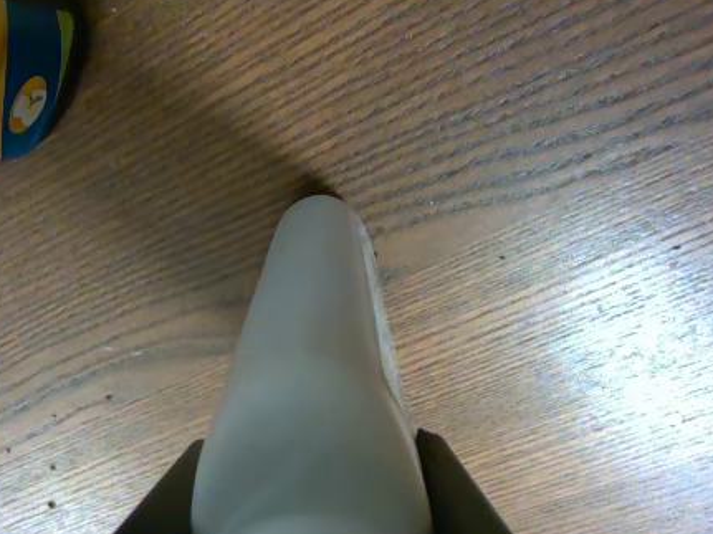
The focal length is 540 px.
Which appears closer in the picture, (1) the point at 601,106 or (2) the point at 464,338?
(1) the point at 601,106

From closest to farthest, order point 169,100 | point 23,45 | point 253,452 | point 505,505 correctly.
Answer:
point 253,452 → point 23,45 → point 169,100 → point 505,505

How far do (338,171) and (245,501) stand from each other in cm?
9.7

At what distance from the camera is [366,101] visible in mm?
137

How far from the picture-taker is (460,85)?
13.7 centimetres

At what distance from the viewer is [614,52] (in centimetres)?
13.6

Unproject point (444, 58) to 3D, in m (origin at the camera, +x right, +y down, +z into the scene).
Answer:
(0.021, -0.051, 0.135)

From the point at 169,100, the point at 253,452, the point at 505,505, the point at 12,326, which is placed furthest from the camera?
the point at 505,505

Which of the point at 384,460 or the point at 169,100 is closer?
the point at 384,460

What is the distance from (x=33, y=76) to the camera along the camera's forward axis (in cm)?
10.7

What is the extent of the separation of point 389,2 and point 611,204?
7.8 centimetres

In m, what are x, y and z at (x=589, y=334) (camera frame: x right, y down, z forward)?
(0.067, 0.020, 0.164)

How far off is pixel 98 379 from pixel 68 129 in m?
0.08

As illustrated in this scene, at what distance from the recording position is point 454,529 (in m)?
0.06

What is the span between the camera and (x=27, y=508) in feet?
0.60

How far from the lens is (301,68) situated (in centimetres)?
13.4

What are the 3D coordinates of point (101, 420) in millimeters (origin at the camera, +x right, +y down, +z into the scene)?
(-86, 52, 171)

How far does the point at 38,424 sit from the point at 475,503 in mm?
162

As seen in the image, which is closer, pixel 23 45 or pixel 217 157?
pixel 23 45

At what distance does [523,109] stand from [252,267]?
0.08 metres

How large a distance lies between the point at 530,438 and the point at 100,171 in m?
0.15

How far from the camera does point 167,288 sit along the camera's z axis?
0.15 meters

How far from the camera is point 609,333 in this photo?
16.4cm
